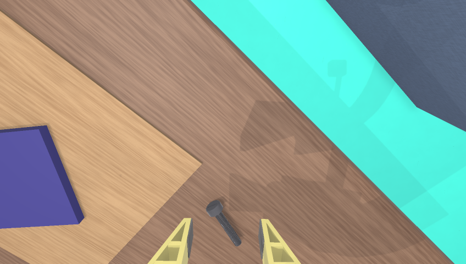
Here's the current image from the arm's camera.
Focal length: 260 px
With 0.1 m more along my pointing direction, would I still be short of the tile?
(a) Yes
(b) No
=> (b) No
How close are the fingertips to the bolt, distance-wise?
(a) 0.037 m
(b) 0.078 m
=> (b) 0.078 m
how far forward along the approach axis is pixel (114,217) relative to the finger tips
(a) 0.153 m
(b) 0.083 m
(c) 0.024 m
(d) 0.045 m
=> (b) 0.083 m
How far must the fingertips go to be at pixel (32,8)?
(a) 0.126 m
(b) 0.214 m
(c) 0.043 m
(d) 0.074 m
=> (b) 0.214 m
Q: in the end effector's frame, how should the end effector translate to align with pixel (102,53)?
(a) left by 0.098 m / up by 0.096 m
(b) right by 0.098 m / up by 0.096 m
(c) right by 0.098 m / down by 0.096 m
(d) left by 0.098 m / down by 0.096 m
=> (a) left by 0.098 m / up by 0.096 m
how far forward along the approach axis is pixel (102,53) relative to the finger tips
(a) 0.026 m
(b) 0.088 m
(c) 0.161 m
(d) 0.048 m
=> (b) 0.088 m
